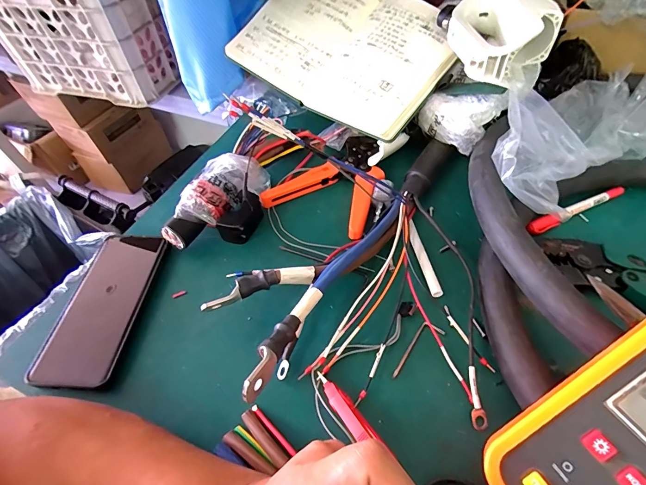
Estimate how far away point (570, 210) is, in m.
0.393
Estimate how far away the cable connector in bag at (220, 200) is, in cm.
40.3
